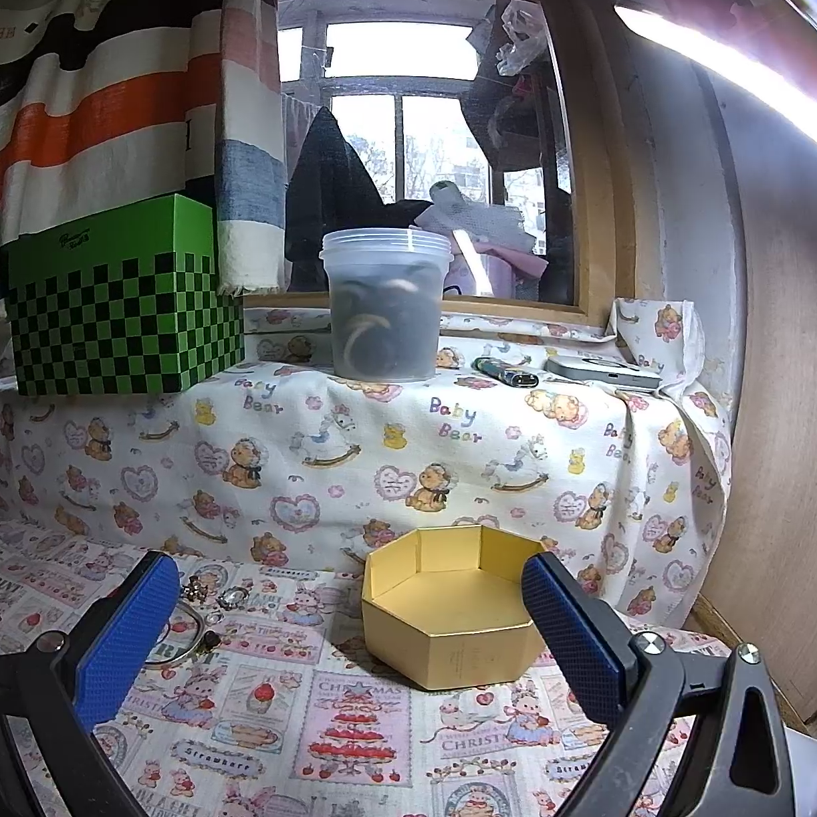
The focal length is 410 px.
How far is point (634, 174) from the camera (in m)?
0.288
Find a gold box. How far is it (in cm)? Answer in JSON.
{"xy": [446, 616], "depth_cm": 24.4}
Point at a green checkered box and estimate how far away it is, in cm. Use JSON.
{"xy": [115, 303], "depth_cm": 23.4}
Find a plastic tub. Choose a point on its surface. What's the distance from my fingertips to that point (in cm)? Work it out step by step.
Where the fingertips would meet: pixel (355, 548), depth ≈ 12.9 cm
Plastic tub: pixel (386, 275), depth ≈ 25.6 cm
Forward = object depth - fingertip depth = 25.6 - 12.9 = 12.7 cm
Right of the fingertips ≈ 2.2 cm
Down from the fingertips ≈ -14.2 cm
Total distance = √(forward² + right² + down²) = √(12.7² + 2.2² + (-14.2)²) = 19.2 cm
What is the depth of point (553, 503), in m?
0.267
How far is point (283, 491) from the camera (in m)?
0.288
